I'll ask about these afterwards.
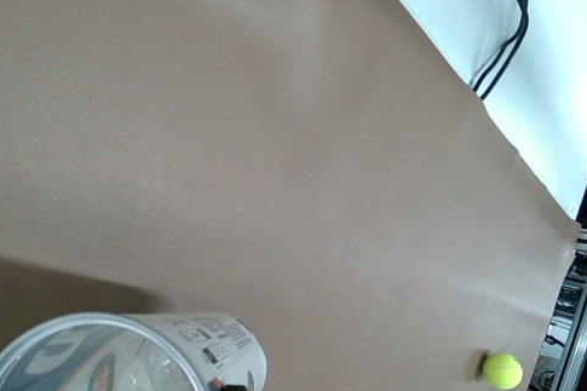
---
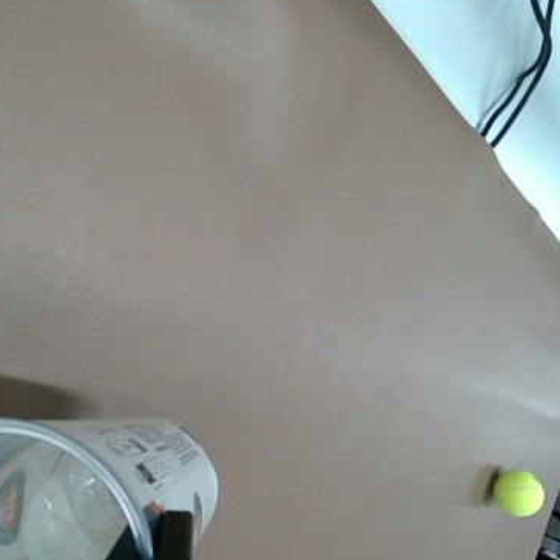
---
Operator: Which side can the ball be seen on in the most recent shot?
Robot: Right.
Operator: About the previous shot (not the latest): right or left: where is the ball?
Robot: Right.
